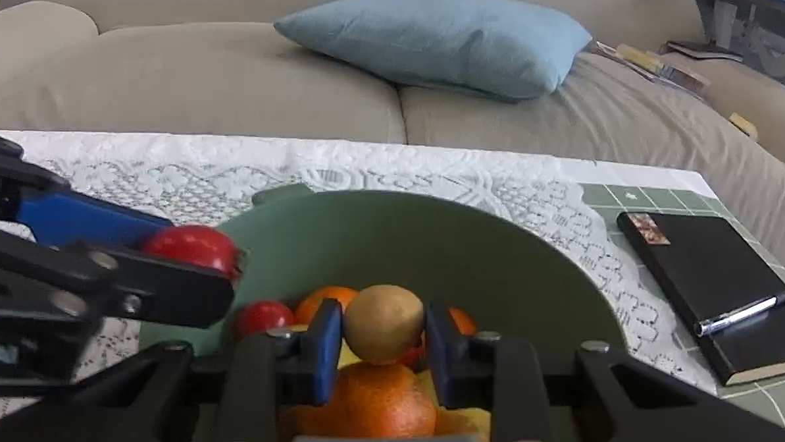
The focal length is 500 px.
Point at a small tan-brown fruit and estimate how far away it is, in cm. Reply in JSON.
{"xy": [383, 324], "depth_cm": 13.8}
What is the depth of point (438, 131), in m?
0.622
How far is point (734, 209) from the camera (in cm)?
64.4
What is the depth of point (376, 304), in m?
0.141
